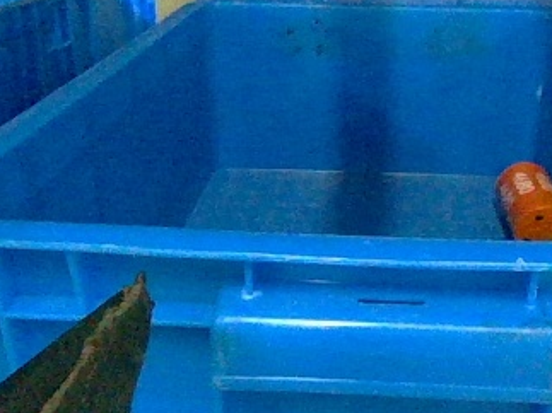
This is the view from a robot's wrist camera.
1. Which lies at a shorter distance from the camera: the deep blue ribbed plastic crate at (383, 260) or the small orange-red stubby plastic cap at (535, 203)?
The deep blue ribbed plastic crate
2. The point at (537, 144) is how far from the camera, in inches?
23.1 in
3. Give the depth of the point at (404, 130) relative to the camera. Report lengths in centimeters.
61.0 cm
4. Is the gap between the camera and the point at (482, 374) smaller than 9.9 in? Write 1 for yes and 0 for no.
1
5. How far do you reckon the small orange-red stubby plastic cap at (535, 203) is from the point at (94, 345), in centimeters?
44.8 cm
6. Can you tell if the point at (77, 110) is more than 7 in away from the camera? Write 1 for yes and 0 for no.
1
